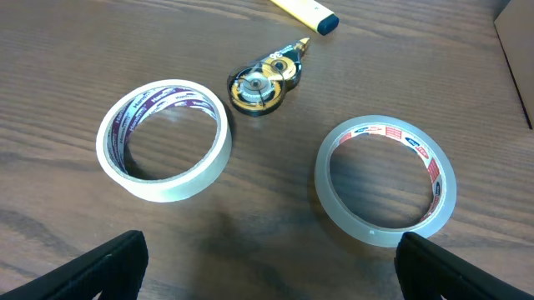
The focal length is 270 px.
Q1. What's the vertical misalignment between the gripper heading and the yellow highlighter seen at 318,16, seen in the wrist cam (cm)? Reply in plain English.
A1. Looks like 7.4 cm up.

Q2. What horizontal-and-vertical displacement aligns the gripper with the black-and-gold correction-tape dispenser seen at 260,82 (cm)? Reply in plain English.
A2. 0.6 cm left and 2.5 cm up to line up with the black-and-gold correction-tape dispenser seen at 260,82.

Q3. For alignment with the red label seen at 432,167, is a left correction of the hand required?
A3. No

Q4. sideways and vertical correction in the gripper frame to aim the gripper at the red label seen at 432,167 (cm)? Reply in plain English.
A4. To line the gripper up with the red label seen at 432,167 in its own frame, it should move 11.7 cm right and 2.2 cm down.

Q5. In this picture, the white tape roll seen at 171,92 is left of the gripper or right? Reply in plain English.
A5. That's left.

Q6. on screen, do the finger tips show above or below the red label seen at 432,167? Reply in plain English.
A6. The finger tips appear below the red label seen at 432,167 in the frame.

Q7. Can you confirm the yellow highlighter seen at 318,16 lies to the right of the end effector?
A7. Yes

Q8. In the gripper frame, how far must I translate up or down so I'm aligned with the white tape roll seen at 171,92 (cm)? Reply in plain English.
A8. Go 1.9 cm up.

